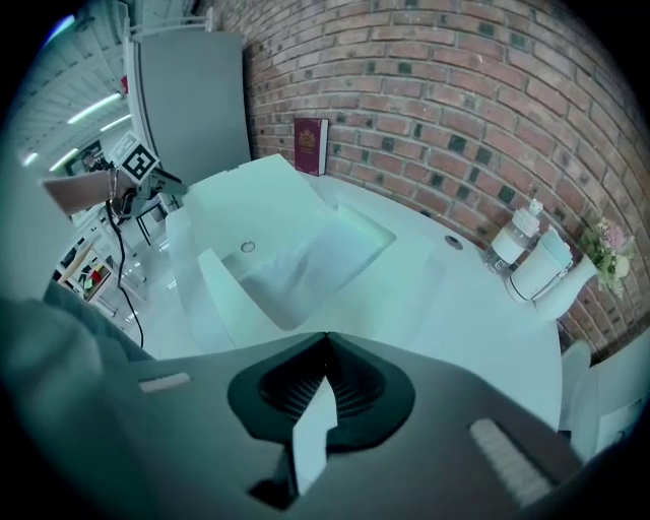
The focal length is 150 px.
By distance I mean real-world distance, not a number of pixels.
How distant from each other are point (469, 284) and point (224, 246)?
513 millimetres

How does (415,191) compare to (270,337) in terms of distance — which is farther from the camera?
(415,191)

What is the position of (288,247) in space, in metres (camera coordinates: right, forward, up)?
(-0.074, 0.289, 0.018)

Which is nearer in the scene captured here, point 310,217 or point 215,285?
point 215,285

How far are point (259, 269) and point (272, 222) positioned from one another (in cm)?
13.6

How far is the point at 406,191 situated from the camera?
438mm

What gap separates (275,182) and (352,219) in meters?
0.241

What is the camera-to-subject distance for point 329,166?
0.570m

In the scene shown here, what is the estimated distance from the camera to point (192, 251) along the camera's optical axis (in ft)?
0.882

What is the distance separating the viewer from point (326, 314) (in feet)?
0.484

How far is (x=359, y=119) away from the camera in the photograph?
0.391 m

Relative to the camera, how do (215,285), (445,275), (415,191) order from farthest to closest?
(415,191) → (445,275) → (215,285)

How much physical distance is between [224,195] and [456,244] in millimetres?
611

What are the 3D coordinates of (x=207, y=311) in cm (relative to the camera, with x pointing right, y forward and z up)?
(-18.2, 19.0, -8.3)

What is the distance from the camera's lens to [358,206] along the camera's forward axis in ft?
1.045

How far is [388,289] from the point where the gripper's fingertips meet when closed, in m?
0.104

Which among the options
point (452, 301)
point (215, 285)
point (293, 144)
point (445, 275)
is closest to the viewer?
point (215, 285)

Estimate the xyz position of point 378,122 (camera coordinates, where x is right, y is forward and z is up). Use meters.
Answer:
(0.153, 0.363, 0.407)

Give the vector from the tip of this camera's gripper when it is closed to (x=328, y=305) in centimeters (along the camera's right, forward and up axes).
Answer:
(0.8, 4.8, 0.3)

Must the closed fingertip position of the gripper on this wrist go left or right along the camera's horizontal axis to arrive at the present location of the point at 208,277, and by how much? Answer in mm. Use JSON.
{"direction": "left", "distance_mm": 143}

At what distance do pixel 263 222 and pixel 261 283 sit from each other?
16.2 centimetres

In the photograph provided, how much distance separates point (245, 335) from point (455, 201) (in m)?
0.553

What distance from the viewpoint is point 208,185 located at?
316 mm

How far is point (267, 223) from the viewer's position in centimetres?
33.4

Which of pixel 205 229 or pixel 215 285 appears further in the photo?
pixel 205 229

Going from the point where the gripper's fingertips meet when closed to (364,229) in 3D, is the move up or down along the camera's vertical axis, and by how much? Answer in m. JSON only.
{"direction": "up", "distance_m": 0.112}

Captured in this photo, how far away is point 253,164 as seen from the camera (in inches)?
15.15
